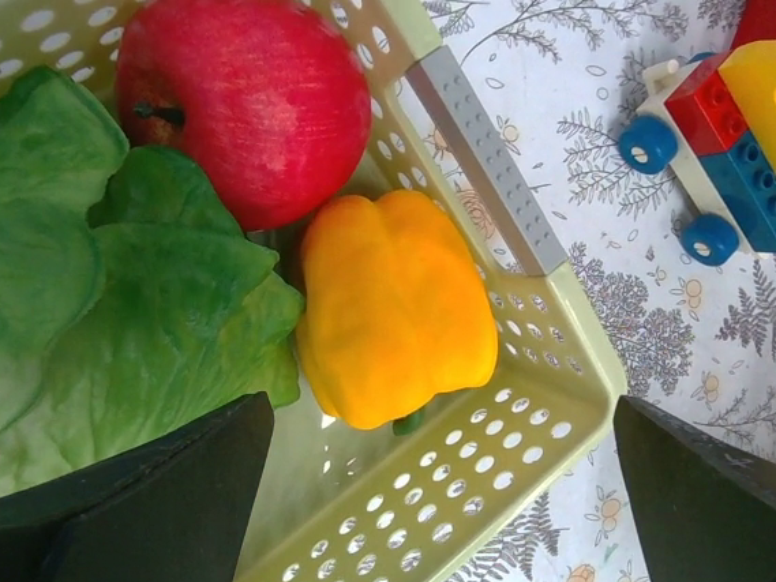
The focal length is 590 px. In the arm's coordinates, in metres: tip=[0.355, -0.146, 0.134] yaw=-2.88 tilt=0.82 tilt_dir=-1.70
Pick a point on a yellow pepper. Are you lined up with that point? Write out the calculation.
Yellow pepper: pixel (396, 334)
Spot straight below the gripper: (386, 371)
Gap right in the image ≈ 0.003 m
Gap up in the image ≈ 0.013 m
Image right, in the arm's axes = (cos(yaw), sin(yaw)) = (cos(-2.88), sin(-2.88)) = (-0.966, -0.259)
Image up, in the arm's axes = (-sin(yaw), cos(yaw)) = (0.259, -0.966)
Move = gap right · image right + gap up · image up = 0.003 · (-0.966, -0.259) + 0.013 · (0.259, -0.966) = (0.000, -0.013) m
Goal = tip + move = (0.355, -0.146) + (0.000, -0.013) = (0.355, -0.159) m
Length of the move = √(0.000² + (-0.013)²) = 0.013 m
Lined up (within 0.02 m)? 0.013 < 0.02, so yes
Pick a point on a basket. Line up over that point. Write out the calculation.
Basket: pixel (415, 494)
Spot straight below the gripper: (386, 371)
Gap right in the image ≈ 0.022 m
Gap up in the image ≈ -0.061 m
Image right, in the arm's axes = (cos(yaw), sin(yaw)) = (cos(-2.88), sin(-2.88)) = (-0.966, -0.259)
Image up, in the arm's axes = (-sin(yaw), cos(yaw)) = (0.259, -0.966)
Move = gap right · image right + gap up · image up = 0.022 · (-0.966, -0.259) + (-0.061) · (0.259, -0.966) = (-0.037, 0.053) m
Goal = tip + move = (0.355, -0.146) + (-0.037, 0.053) = (0.318, -0.093) m
Length of the move = √((-0.037)² + 0.053²) = 0.065 m
Lined up already (within 0.02 m)? 0.065 ≥ 0.02, so no
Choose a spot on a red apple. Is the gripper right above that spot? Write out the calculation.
Red apple: pixel (243, 92)
Spot straight below the gripper: (386, 371)
Gap right in the image ≈ -0.043 m
Gap up in the image ≈ 0.084 m
Image right, in the arm's axes = (cos(yaw), sin(yaw)) = (cos(-2.88), sin(-2.88)) = (-0.966, -0.259)
Image up, in the arm's axes = (-sin(yaw), cos(yaw)) = (0.259, -0.966)
Move = gap right · image right + gap up · image up = -0.043 · (-0.966, -0.259) + 0.084 · (0.259, -0.966) = (0.063, -0.070) m
Goal = tip + move = (0.355, -0.146) + (0.063, -0.070) = (0.418, -0.216) m
Length of the move = √(0.063² + (-0.070)²) = 0.094 m
Lined up (within 0.02 m)? 0.094 ≥ 0.02, so no
